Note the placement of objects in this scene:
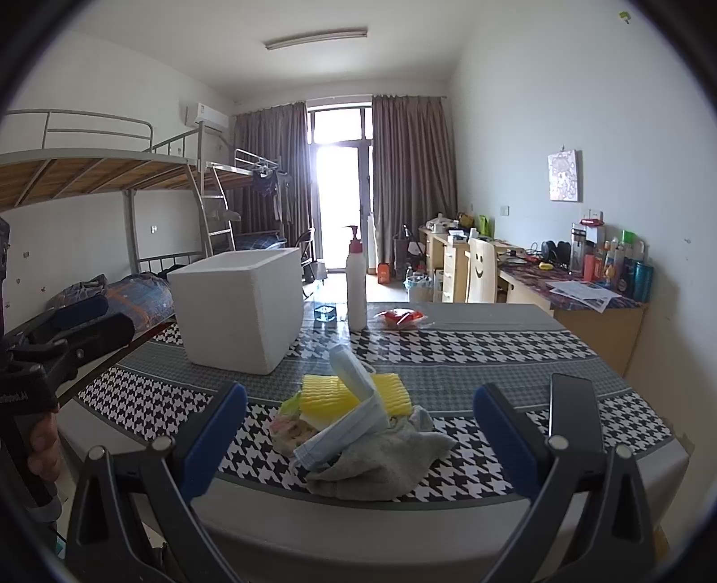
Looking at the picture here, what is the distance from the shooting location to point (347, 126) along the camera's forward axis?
11.488 ft

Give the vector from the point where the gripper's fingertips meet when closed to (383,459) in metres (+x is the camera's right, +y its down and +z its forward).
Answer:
(0.019, 0.087, 0.066)

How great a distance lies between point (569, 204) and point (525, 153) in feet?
2.164

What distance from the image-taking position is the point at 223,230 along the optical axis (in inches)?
77.63

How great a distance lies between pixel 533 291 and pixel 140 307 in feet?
5.749

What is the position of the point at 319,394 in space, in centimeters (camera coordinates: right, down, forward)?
(-4.0, 9.0, 26.6)

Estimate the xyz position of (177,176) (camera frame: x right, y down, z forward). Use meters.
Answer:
(-1.676, -1.188, 1.926)

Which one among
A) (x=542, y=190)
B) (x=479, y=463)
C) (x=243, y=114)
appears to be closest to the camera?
(x=479, y=463)

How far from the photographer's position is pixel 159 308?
1243 mm

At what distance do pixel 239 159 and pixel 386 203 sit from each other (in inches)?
82.68

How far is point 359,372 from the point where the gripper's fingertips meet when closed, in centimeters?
11.1

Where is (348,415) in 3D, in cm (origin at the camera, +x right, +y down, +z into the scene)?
(-0.9, 8.9, 20.8)

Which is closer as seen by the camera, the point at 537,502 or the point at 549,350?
the point at 537,502

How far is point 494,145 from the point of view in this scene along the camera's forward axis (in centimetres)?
202.9

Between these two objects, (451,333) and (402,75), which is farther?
(402,75)

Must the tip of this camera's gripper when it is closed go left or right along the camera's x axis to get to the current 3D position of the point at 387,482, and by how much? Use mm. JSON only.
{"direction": "right", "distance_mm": 22}

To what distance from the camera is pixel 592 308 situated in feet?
1.986

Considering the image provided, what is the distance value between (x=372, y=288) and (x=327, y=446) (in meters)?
3.227

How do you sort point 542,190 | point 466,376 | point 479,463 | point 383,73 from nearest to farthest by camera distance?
point 479,463 → point 466,376 → point 542,190 → point 383,73

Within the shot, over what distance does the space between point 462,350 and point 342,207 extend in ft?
12.499

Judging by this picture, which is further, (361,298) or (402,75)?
(402,75)

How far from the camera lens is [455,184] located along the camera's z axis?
3.479 meters

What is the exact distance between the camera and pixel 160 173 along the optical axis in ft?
5.296

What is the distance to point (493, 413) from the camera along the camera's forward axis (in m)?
0.085

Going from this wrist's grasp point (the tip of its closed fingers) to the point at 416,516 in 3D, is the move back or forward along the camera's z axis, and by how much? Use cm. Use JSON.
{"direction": "forward", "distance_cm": 4.5}

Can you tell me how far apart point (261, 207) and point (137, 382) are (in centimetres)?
398.9

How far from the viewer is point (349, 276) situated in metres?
0.500
